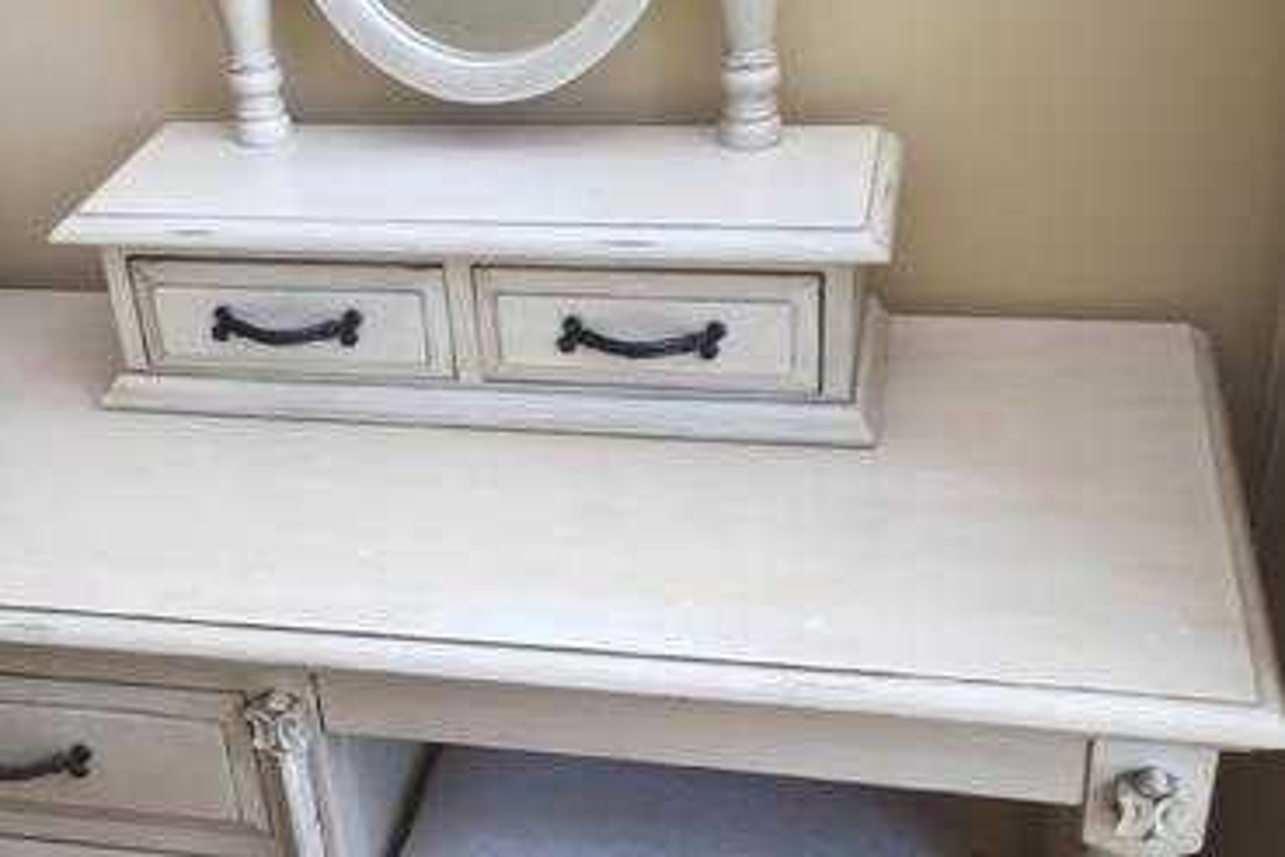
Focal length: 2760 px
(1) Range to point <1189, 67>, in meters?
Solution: 2.19 m
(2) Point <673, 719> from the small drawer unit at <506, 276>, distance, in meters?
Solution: 0.39 m
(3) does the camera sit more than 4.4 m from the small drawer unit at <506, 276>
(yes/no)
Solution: no
